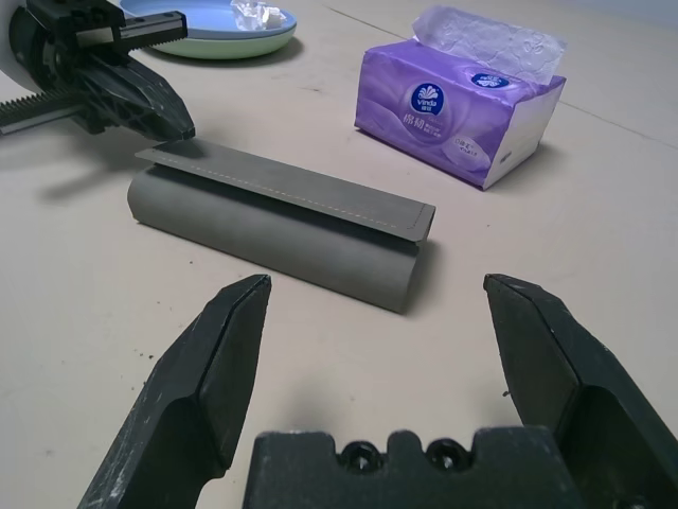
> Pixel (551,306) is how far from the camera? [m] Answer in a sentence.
The range from the camera to pixel (551,306) is 0.098m.
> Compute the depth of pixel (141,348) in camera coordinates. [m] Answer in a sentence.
Relative to the camera, pixel (141,348) sits at a depth of 0.167m.
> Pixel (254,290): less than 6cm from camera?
no
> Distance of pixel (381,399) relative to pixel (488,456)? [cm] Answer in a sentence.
The 3D distance between pixel (488,456) and pixel (381,399) comes to 10.4cm.
